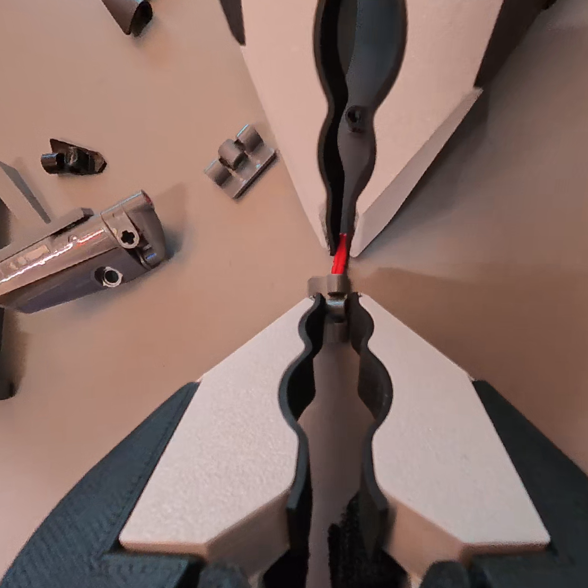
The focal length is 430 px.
Measured point to point, the spot at column 51, row 164 and the black clip @ column 71, row 163 are 0.4 in apart.
From the lens, the grey cylindrical sub-assembly @ column 66, row 259 is about 6.3 in away.
The image puts the black clip @ column 71, row 163 at a depth of 7.1 in.
The distance from the camera to the spot at column 51, row 164 is 7.2 in.
Relative to the camera, the spot at column 50, row 148 sits at a depth of 7.6 in.
From the lens, the grey hinge plate @ column 239, row 168 is about 6.7 in away.
The distance from the camera to the spot at column 468, row 482 is 2.6 in.
Of the spot at column 199, row 319 and the spot at column 306, row 501, the one with the larger depth is the spot at column 199, row 319.
